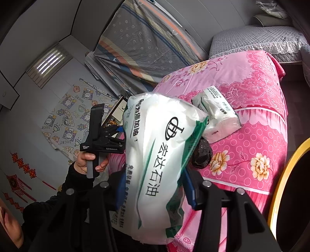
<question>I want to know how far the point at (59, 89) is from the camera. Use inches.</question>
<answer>It's about 74.1 inches away.</answer>
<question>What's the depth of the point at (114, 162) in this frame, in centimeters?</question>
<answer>The camera is 56.1 centimeters from the point at (114, 162).</answer>
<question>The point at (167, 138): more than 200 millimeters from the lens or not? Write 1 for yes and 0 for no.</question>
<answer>0</answer>
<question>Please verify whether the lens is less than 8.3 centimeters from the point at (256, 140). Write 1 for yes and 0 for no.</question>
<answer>0</answer>
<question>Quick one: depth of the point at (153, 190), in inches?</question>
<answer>Maybe 3.3 inches.</answer>
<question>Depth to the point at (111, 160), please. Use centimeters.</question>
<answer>60.0 centimeters or so.</answer>
